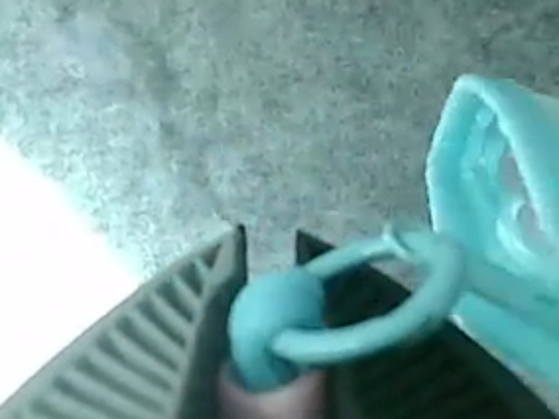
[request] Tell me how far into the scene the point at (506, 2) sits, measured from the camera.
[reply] The point at (506, 2) sits about 0.24 metres away.
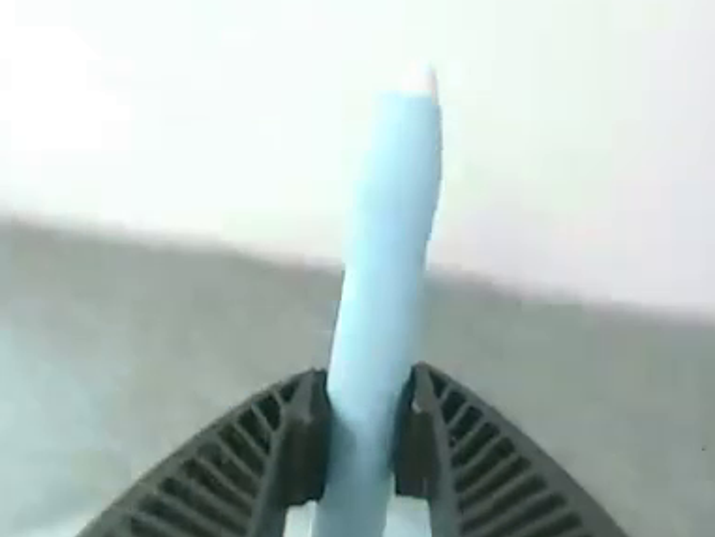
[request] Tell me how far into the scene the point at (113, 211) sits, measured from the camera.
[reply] The point at (113, 211) sits about 0.61 metres away.
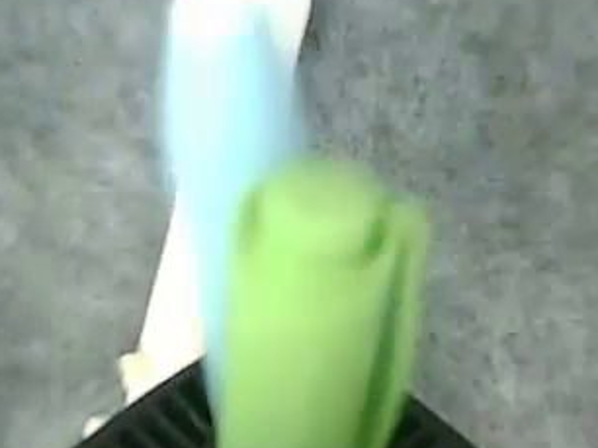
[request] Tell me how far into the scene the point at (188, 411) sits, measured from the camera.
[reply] The point at (188, 411) sits about 0.11 metres away.
